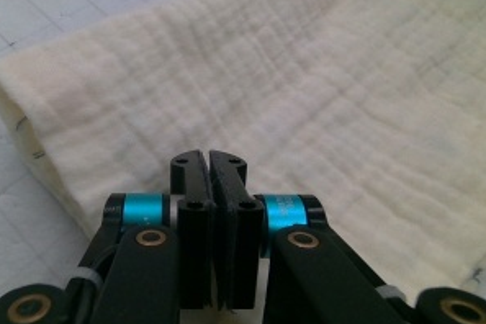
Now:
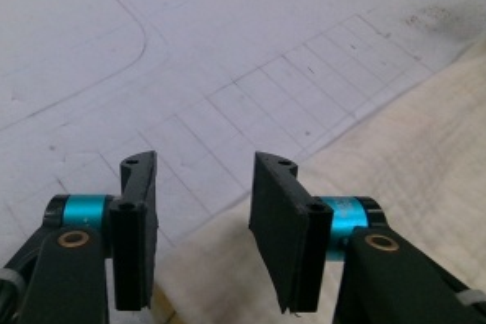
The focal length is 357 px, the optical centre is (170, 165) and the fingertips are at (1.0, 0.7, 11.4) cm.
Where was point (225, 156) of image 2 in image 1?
[108, 6]
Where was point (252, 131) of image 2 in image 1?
out of view
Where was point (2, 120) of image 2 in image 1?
out of view
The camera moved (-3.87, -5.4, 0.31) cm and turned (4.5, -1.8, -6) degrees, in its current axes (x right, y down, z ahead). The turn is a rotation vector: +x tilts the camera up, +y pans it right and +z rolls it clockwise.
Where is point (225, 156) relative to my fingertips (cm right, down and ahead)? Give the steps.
Match in image 1: (108, 6)
Lens distortion: small
Corrected for the turn = (108, 6) rotated by (-4.5, 1.8, 6) degrees = (136, 34)
Parallax in y = 34 - 156 = -122 px
Pixels from centre = 34 - 165 = -131 px
Depth = (focal length × move down - pixels from centre × move ahead) / parallax = (357 × (-5.4) - (-131) × 0.31) / (-122) = (-1927.8 - (-40.61)) / (-122) = -1887.19 / (-122) = 15.5 cm
Right of the camera = (x - centre x) × depth / focal length = (225 - 170) × 15.5 / 357 = 2.4 cm
Down from the camera = (y - centre y) × depth / focal length = (156 - 165) × 15.5 / 357 = -0.4 cm
Offset = (right, down, depth) - fingertips = (2.4, -0.4, 15.5) - (1.0, 0.7, 11.4) = (1.4, -1.1, 4.1) cm
Between the fingers? no
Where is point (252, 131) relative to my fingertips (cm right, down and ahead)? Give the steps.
Match in image 1: out of view, so can't triangulate
Estimated depth ≈ 16.4 cm
Right of the camera = (x - centre x) × depth / focal length = (252 - 170) × 16.4 / 357 = 3.8 cm
Down from the camera = (y - centre y) × depth / focal length = (131 - 165) × 16.4 / 357 = -1.6 cm
Offset = (right, down, depth) - fingertips = (3.8, -1.6, 16.4) - (1.0, 0.7, 11.4) = (2.8, -2.3, 5.0) cm
Between the fingers? no
